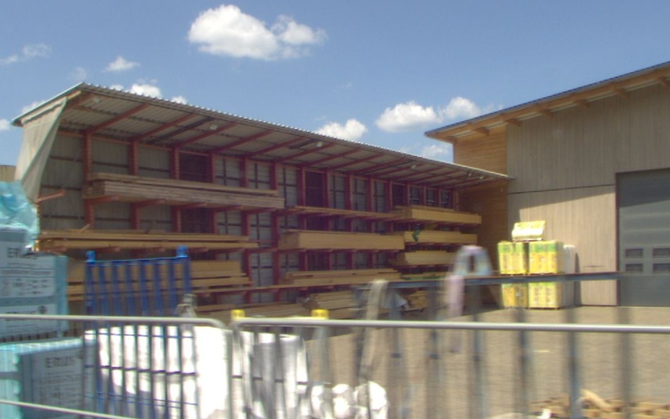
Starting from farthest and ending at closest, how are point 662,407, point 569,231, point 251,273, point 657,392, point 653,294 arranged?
point 569,231 > point 653,294 > point 251,273 > point 657,392 > point 662,407

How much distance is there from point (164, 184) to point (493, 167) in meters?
19.3

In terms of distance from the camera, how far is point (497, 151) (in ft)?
105

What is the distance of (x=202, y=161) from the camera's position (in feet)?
64.9

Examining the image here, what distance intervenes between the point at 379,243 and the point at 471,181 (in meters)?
7.33

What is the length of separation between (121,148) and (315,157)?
7.04 m

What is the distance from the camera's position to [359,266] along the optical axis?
25.8 metres

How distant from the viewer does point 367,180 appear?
1046 inches

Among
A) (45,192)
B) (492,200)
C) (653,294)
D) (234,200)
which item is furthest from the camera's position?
(492,200)

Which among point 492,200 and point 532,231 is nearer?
point 532,231

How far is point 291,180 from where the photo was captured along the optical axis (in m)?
23.0

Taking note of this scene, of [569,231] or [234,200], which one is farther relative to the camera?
[569,231]

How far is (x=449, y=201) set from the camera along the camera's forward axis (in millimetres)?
32092

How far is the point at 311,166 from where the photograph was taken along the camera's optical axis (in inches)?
908

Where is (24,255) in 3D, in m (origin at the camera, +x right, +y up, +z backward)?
(-3.44, -0.49, -7.03)

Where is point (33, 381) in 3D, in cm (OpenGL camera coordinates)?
(-313, -170, -647)

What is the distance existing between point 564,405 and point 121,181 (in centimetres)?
1152

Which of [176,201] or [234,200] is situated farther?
[234,200]

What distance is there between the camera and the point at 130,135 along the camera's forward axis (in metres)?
17.7

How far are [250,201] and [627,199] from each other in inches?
688

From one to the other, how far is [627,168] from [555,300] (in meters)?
6.23

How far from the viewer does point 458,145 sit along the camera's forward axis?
109ft

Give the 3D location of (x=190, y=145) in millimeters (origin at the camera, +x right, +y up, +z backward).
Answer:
(-4296, 1792, -19263)
